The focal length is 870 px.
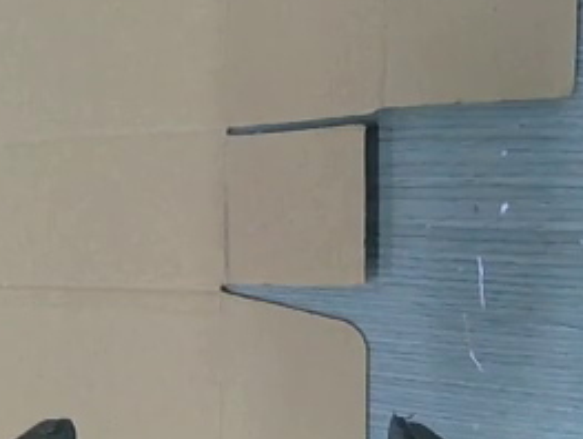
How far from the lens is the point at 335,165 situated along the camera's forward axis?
313 mm

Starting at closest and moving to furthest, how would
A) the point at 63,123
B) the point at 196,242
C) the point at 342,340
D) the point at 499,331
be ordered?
the point at 499,331
the point at 342,340
the point at 196,242
the point at 63,123

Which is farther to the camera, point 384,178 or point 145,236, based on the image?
point 145,236

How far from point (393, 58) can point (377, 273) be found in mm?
73

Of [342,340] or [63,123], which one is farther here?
[63,123]

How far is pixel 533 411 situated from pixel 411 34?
0.131 metres

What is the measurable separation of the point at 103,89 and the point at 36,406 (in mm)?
139

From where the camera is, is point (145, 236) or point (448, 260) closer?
point (448, 260)

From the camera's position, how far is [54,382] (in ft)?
1.198

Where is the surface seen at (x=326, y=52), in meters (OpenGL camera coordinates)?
(0.012, 0.058, -0.315)

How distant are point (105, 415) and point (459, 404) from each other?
14.9 centimetres

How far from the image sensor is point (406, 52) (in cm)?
30.3

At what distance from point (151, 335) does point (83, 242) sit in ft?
0.163

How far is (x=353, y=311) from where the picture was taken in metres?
0.311

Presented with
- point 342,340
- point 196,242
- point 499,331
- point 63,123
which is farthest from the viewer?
point 63,123

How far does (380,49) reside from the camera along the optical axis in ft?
1.007

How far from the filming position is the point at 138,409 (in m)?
0.348

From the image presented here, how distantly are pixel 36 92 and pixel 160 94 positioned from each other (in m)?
0.062

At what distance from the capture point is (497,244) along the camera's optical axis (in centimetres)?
29.0

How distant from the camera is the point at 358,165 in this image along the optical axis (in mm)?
310

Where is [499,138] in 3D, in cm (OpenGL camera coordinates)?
(6.7, 2.5, -29.1)

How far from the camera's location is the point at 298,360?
318 millimetres

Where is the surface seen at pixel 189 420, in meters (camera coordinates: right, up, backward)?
(-0.040, -0.079, -0.337)
